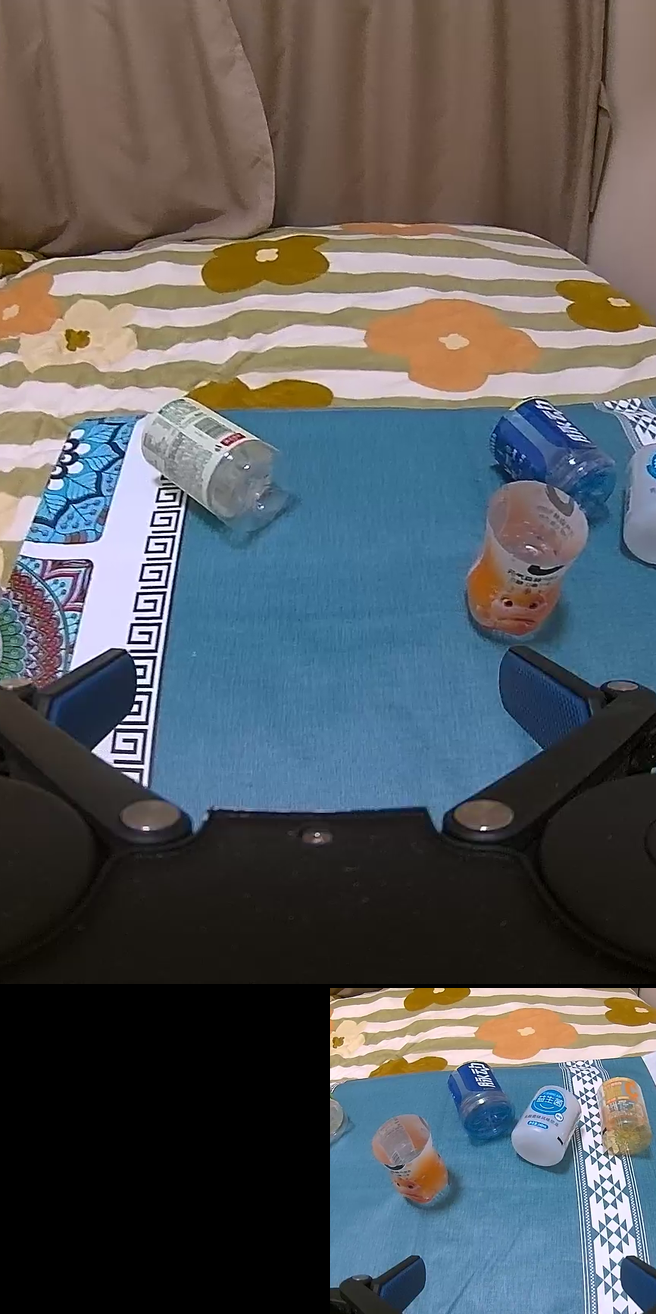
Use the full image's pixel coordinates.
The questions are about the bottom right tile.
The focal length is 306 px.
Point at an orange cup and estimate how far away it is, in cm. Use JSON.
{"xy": [412, 1162], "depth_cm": 26.1}
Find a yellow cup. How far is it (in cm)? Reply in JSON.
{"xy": [626, 1115], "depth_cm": 31.4}
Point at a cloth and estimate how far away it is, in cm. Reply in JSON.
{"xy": [517, 1222], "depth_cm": 31.5}
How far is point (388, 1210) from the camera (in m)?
0.327
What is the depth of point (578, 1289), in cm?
27.6
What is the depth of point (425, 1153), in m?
0.267
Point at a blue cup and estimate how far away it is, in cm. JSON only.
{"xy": [482, 1101], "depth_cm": 32.7}
